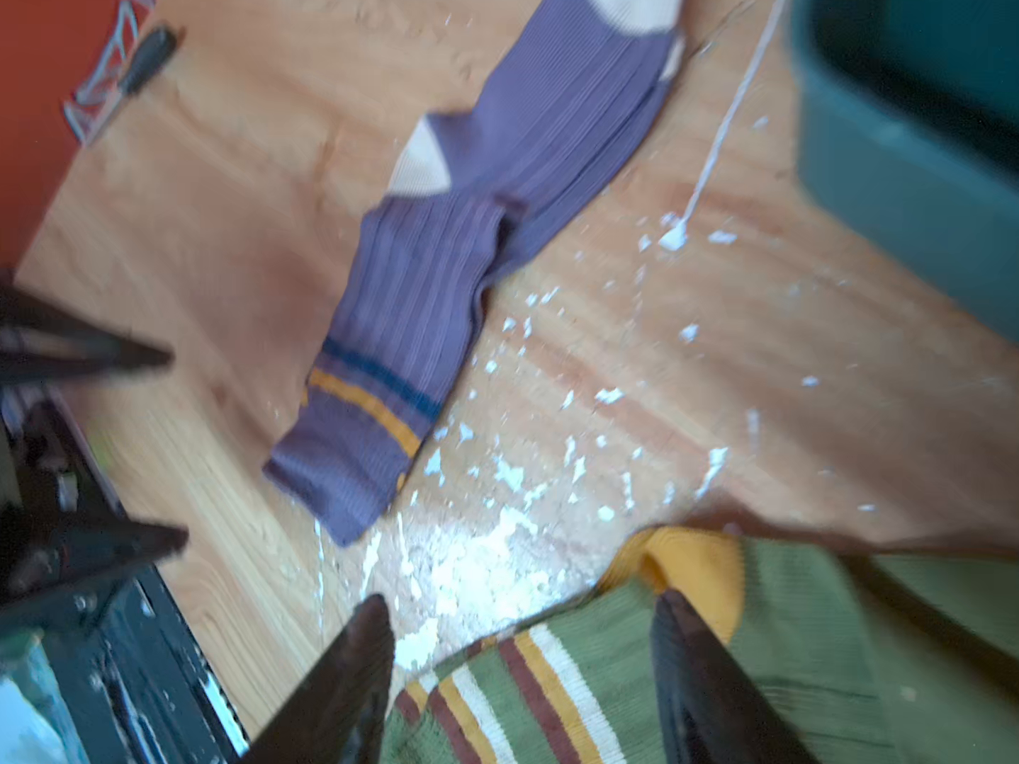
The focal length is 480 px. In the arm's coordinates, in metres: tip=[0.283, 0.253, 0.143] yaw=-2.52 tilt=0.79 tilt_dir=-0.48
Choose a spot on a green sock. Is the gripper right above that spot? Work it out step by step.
Green sock: at (594, 707)
Spot straight below the gripper: (637, 531)
Offset right in the image ≈ -0.020 m
Offset up in the image ≈ -0.064 m
Image right, in the arm's axes = (cos(yaw), sin(yaw)) = (cos(-2.52), sin(-2.52)) = (-0.813, -0.582)
Image up, in the arm's axes = (-sin(yaw), cos(yaw)) = (0.582, -0.813)
Move = offset right · image right + offset up · image up = -0.020 · (-0.813, -0.582) + (-0.064) · (0.582, -0.813) = (-0.021, 0.064) m
Goal = tip + move = (0.283, 0.253) + (-0.021, 0.064) = (0.262, 0.317) m
Distance to move = √((-0.021)² + 0.064²) = 0.067 m
Lined up (within 0.02 m)? 0.067 ≥ 0.02, so no
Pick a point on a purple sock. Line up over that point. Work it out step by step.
Purple sock: at (449, 264)
Spot straight below the gripper: (637, 531)
Offset right in the image ≈ -0.092 m
Offset up in the image ≈ 0.125 m
Image right, in the arm's axes = (cos(yaw), sin(yaw)) = (cos(-2.52), sin(-2.52)) = (-0.813, -0.582)
Image up, in the arm's axes = (-sin(yaw), cos(yaw)) = (0.582, -0.813)
Move = offset right · image right + offset up · image up = -0.092 · (-0.813, -0.582) + 0.125 · (0.582, -0.813) = (0.148, -0.048) m
Goal = tip + move = (0.283, 0.253) + (0.148, -0.048) = (0.431, 0.205) m
Distance to move = √(0.148² + (-0.048)²) = 0.156 m
Lined up before moving (within 0.02 m)? 0.156 ≥ 0.02, so no
